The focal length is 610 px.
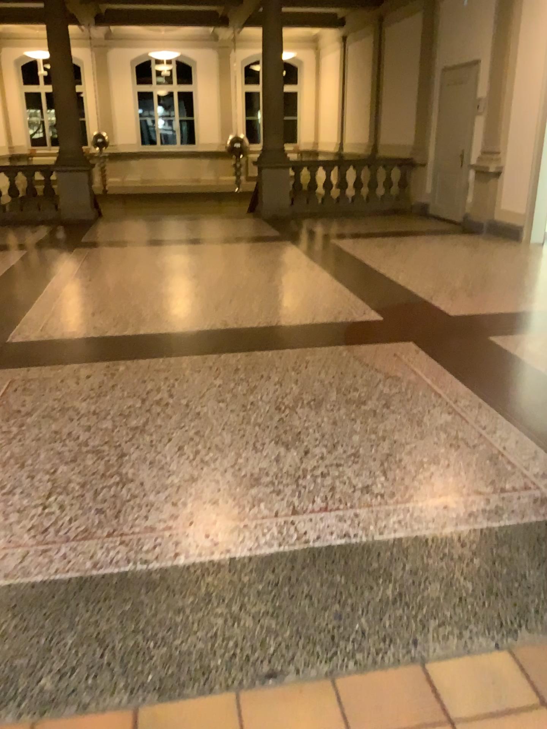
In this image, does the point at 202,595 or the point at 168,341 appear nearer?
the point at 202,595

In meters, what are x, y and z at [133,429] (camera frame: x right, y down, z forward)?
(-0.67, 0.36, 2.94)

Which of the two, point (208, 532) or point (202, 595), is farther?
point (208, 532)

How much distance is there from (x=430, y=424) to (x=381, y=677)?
1558 millimetres

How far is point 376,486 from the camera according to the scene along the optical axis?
2453 millimetres

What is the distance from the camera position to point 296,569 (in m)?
2.00

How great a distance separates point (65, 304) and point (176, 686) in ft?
12.5

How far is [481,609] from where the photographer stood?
1.82 metres

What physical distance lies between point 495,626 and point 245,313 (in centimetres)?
337

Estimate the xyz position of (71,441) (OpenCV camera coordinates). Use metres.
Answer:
(-0.94, 0.40, 2.85)

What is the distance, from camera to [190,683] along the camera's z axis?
1.59m

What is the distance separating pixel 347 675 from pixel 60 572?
99cm

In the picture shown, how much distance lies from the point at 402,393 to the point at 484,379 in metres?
0.53

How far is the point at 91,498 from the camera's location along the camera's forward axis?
2.41 metres

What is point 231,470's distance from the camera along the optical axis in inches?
102

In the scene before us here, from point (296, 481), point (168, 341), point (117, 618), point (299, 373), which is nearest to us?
point (117, 618)

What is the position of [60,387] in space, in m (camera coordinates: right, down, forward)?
(-1.21, 0.17, 3.45)

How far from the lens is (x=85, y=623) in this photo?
178cm

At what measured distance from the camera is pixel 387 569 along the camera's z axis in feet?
6.55

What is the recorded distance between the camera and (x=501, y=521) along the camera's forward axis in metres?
2.22

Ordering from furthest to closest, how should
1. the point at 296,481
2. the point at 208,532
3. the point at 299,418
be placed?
1. the point at 299,418
2. the point at 296,481
3. the point at 208,532

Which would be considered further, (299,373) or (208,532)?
(299,373)

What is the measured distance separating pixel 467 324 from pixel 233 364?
1817mm
